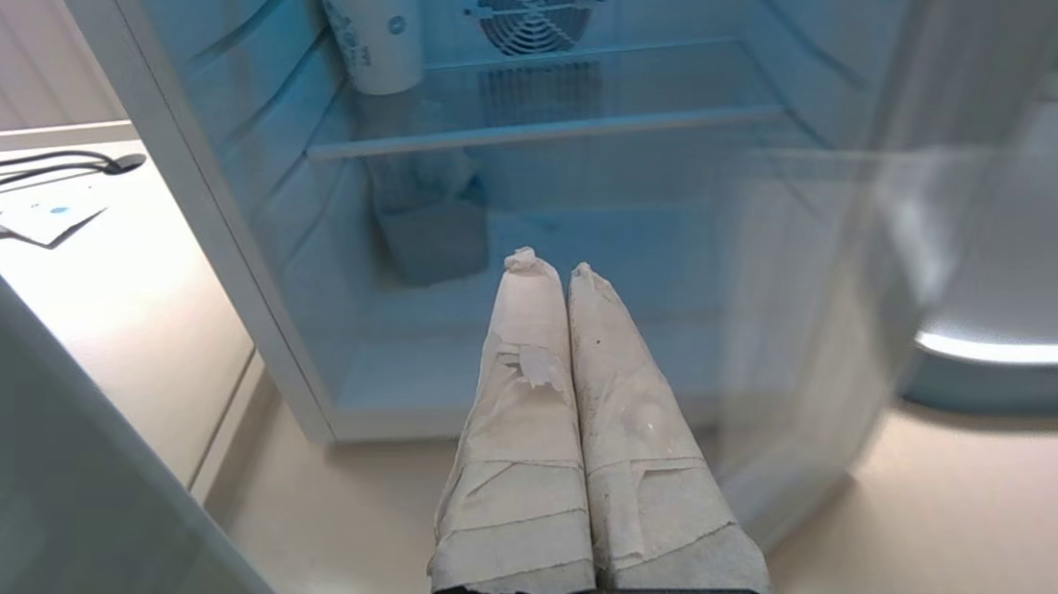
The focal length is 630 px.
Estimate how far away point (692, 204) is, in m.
0.552
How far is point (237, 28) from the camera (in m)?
0.329
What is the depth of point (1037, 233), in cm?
55.1
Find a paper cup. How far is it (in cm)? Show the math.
Pixel: (373, 35)
Edges: (336, 39), (420, 33)
Apparent size = √((420 - 336)² + (39 - 33)²) = 84 px
Actual size ≈ 5.6 cm
Distance from the camera = focal length × actual size / apparent size = 630 × 5.6 / 84 = 42.0 cm
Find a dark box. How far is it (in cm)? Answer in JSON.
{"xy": [431, 236], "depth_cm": 49.1}
